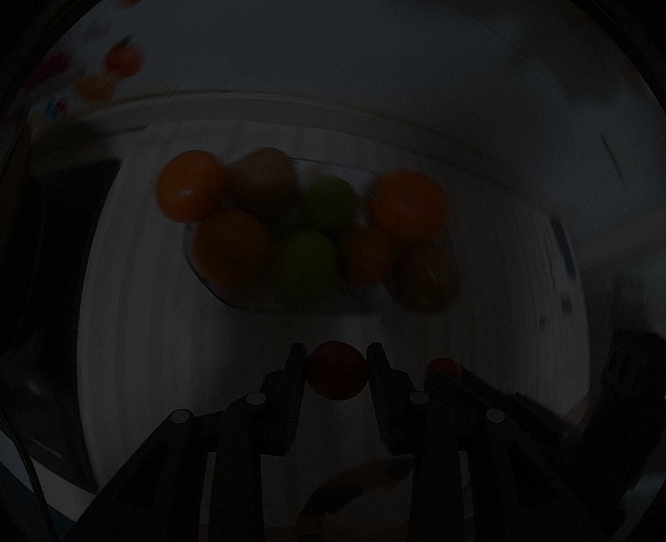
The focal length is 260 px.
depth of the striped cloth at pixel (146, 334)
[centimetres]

18.2 cm

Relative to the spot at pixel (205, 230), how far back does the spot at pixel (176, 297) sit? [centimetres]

3.4 cm

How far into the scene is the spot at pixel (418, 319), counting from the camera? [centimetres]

26.2 cm

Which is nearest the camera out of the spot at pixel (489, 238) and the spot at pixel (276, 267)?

the spot at pixel (276, 267)

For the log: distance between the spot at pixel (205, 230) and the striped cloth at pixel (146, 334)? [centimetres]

11.6 cm

